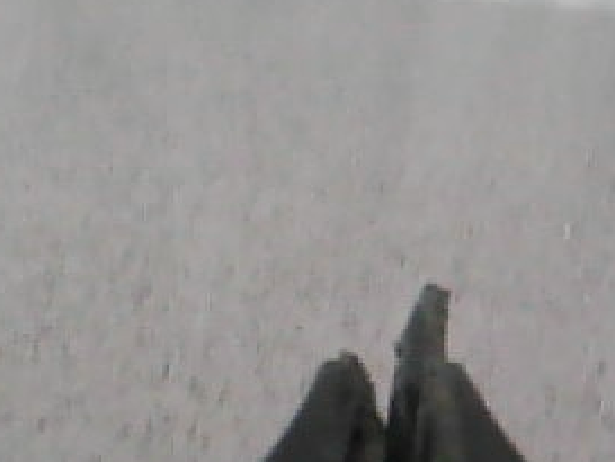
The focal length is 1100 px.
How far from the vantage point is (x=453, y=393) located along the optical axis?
0.104 meters

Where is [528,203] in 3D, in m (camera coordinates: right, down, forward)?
(0.088, -0.011, 0.435)

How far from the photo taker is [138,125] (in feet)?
1.625

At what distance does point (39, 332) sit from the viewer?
33.0cm

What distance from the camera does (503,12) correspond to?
737 mm

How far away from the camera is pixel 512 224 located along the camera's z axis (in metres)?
0.416

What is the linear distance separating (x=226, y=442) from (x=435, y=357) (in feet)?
0.579

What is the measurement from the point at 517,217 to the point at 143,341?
0.163 m

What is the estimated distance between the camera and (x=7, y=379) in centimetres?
30.6

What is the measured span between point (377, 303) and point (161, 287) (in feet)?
0.226

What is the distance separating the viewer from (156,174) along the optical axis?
0.444 metres

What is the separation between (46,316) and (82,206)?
0.272ft

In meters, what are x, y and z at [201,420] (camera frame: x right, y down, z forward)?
(-0.027, 0.049, 0.292)

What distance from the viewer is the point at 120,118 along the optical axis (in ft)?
1.653

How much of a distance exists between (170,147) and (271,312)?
0.491 ft

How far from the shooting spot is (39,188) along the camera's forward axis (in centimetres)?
42.7

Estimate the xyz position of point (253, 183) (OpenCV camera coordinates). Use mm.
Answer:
(-21, -19, 442)
